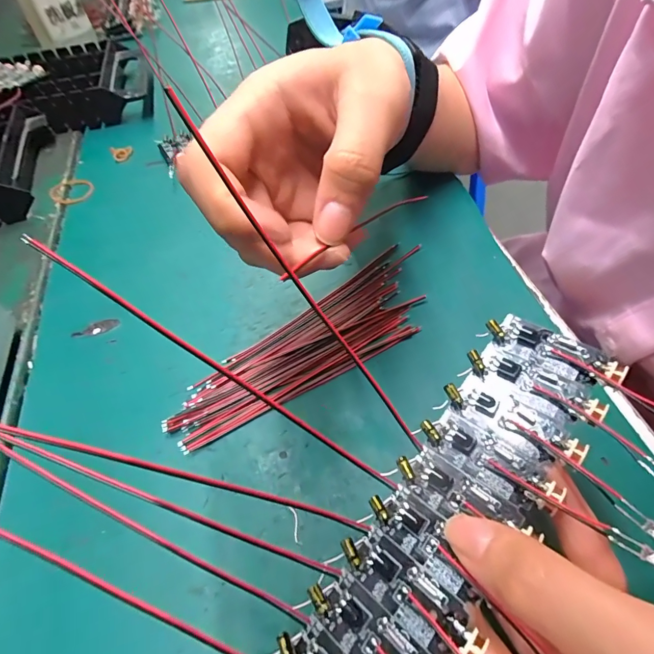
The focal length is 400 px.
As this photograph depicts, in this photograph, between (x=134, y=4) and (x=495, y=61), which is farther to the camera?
(x=134, y=4)

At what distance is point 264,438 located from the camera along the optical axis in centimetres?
19.8

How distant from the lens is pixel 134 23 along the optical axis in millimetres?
522

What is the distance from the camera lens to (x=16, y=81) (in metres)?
0.372

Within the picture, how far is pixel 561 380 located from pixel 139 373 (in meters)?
0.206

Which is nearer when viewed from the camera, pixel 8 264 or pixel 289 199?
pixel 289 199

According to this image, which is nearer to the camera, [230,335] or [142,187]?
[230,335]

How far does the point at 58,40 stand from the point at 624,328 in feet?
2.004

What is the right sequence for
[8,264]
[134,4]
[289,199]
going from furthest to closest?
[134,4], [8,264], [289,199]

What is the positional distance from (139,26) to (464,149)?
0.502 meters

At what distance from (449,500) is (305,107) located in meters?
0.144

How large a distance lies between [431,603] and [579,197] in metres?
0.204

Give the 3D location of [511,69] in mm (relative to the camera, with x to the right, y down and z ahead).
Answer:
(125, -175, 258)

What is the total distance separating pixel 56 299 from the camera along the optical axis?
259 mm

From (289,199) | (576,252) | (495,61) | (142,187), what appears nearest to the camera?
(289,199)

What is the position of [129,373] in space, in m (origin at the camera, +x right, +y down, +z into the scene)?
(-0.109, 0.025, 0.226)

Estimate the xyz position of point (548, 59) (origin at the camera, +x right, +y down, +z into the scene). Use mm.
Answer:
(127, -154, 217)

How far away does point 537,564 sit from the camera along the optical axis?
100 millimetres

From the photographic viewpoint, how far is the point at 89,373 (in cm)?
22.9

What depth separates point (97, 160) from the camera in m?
0.358

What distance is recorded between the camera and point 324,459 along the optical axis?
0.623 ft

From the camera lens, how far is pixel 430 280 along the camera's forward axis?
0.248 m

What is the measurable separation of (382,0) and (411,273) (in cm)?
61.5
